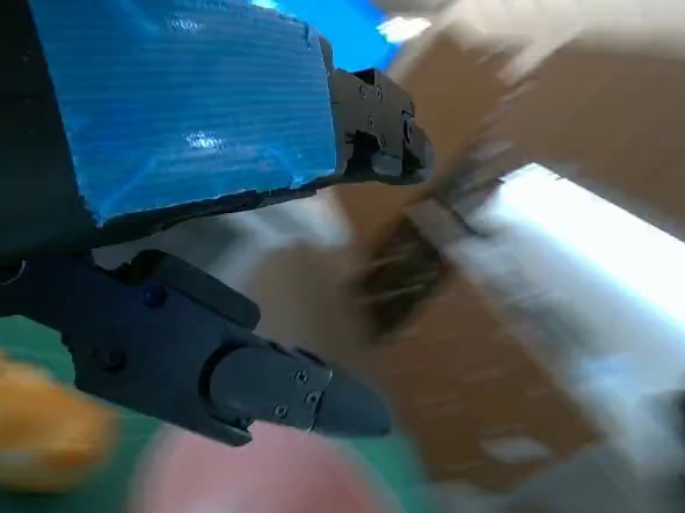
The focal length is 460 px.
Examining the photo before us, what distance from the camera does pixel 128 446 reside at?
32.1 centimetres

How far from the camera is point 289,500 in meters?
0.349

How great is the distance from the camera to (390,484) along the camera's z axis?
48.5 centimetres

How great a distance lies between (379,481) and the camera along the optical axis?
1.573 feet

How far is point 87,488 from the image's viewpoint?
0.281 meters

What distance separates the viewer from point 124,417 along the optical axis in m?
0.339

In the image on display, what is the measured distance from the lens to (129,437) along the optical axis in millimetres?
328

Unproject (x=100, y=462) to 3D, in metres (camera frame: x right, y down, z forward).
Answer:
(-0.162, 0.138, 0.299)

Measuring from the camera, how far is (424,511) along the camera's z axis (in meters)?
0.489

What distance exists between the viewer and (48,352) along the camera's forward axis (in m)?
0.340
